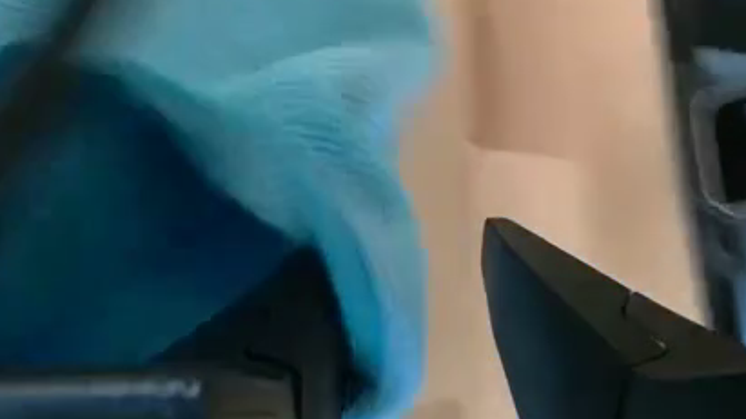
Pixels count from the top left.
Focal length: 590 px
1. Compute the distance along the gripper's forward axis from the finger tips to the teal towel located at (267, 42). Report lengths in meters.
0.051m
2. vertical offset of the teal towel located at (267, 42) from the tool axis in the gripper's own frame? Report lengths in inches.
up 1.1in
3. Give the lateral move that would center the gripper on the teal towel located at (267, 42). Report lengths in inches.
left 1.5in
